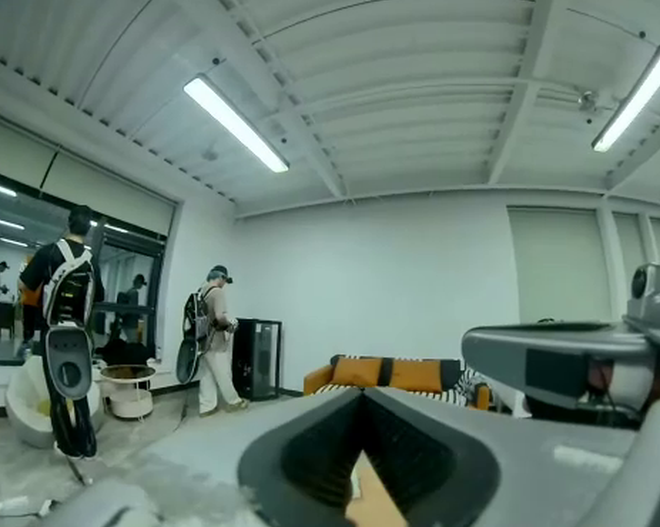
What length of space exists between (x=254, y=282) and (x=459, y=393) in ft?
9.77

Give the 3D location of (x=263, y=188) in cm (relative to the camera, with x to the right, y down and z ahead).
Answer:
(-100.8, -112.3, 315.4)

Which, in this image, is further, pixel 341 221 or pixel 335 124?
pixel 341 221

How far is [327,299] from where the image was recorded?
2.70m

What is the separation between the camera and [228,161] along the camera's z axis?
2.52m

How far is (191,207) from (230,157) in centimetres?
97.9

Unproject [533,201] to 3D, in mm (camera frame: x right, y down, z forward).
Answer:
(2539, -858, 2018)

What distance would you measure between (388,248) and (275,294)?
1659 millimetres

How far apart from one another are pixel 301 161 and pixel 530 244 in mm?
2977

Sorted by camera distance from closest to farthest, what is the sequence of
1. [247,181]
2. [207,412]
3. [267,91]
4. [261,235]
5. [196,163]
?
[267,91], [207,412], [196,163], [247,181], [261,235]

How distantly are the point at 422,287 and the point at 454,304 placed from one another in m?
0.41

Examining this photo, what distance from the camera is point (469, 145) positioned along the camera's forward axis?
1.88 m

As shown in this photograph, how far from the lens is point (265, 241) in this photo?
3.31 metres

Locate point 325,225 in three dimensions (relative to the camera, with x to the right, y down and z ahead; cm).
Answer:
(-6.2, -52.2, 298.1)

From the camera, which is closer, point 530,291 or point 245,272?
point 530,291

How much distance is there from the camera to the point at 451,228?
2.34 metres

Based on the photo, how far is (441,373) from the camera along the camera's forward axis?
1850mm

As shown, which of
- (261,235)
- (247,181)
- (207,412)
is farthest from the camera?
(261,235)

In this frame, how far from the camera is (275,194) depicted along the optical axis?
3.29 m

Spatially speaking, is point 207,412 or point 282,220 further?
point 282,220

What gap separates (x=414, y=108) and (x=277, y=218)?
7.871 feet

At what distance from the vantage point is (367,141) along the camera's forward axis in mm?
2112

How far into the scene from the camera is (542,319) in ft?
5.74
